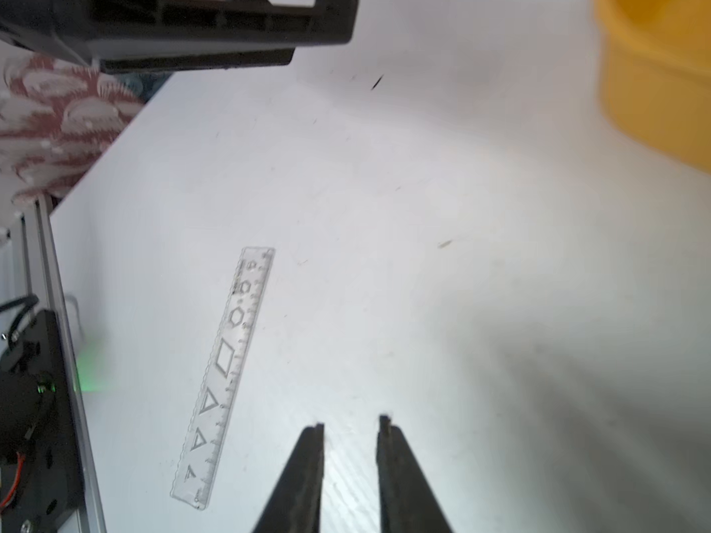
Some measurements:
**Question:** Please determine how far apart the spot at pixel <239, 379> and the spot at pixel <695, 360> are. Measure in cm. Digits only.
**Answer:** 23.0

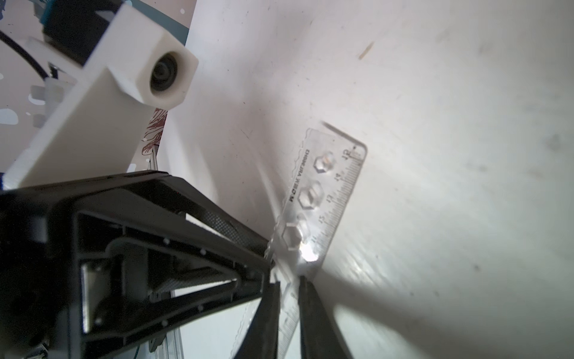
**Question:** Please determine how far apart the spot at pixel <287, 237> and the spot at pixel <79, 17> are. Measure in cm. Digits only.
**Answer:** 11.6

